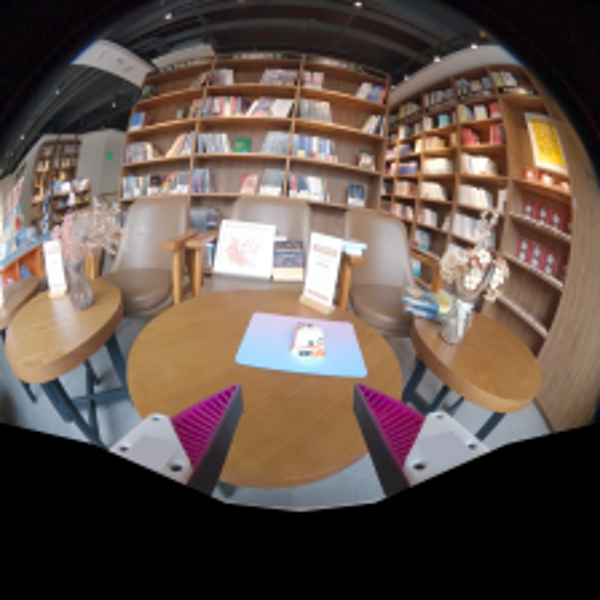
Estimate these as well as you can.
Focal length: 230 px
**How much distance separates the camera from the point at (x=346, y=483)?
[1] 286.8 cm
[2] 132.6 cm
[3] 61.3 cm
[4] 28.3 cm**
3

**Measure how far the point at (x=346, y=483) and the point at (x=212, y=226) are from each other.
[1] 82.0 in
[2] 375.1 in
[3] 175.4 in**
1

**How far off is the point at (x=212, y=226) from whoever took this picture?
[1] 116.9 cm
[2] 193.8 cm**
2

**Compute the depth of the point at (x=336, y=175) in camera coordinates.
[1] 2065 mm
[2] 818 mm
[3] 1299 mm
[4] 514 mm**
1

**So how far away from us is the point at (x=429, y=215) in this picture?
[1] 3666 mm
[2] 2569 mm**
2

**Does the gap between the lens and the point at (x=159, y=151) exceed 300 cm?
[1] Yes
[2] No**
2

